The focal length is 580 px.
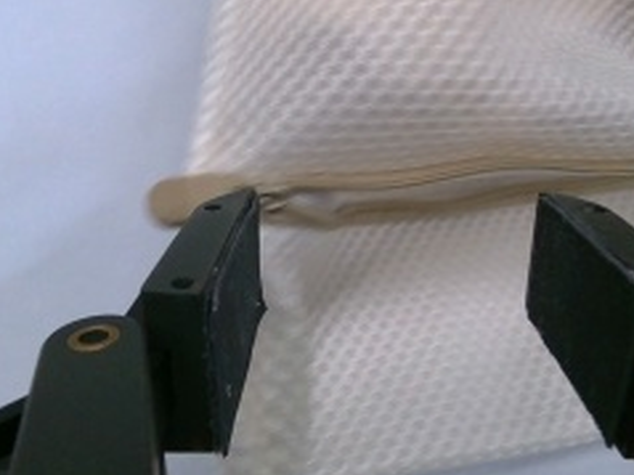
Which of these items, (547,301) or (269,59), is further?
(269,59)

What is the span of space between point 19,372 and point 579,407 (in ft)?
0.451

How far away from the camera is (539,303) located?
0.099 metres

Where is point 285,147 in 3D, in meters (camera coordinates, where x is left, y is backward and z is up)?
(0.007, -0.124, 0.020)

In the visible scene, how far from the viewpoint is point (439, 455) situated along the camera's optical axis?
13.9 centimetres

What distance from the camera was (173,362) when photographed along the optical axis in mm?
75

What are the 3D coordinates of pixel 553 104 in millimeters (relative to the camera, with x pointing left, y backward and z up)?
(-57, -135, 32)

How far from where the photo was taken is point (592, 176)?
6.34 inches

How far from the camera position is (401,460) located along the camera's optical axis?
0.452ft

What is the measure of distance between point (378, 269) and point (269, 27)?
0.066 m

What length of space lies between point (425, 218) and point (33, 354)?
0.105 m

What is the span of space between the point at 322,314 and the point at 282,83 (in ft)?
0.189

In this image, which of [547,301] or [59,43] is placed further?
[59,43]

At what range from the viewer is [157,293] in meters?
0.073

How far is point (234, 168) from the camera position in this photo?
0.127 meters

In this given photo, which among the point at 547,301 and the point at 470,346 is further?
the point at 470,346

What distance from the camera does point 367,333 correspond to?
5.67 inches

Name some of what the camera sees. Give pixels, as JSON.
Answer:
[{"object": "tan zipper band", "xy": [468, 171]}, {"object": "mesh bag", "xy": [468, 46]}]
